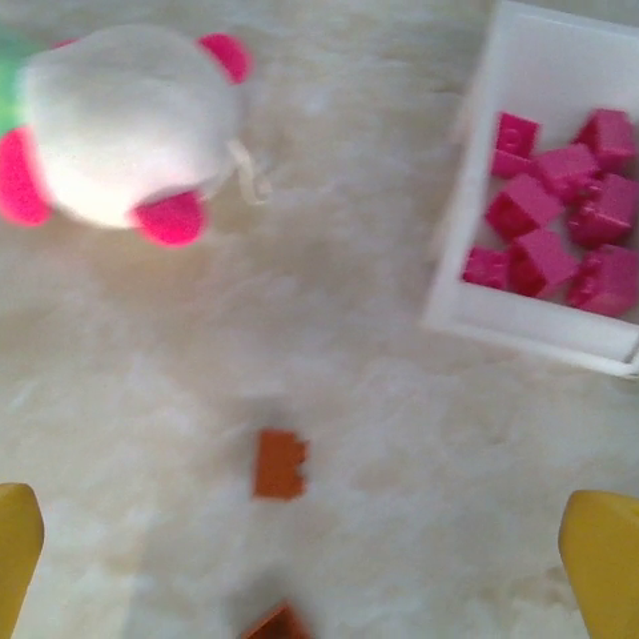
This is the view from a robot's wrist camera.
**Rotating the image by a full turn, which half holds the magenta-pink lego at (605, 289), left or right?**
Right

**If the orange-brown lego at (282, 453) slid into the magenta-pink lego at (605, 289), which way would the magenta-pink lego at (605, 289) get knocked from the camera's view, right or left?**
Right

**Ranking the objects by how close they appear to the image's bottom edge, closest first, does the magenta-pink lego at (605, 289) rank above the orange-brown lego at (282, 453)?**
No

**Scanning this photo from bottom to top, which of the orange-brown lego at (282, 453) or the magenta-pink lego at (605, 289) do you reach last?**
The magenta-pink lego

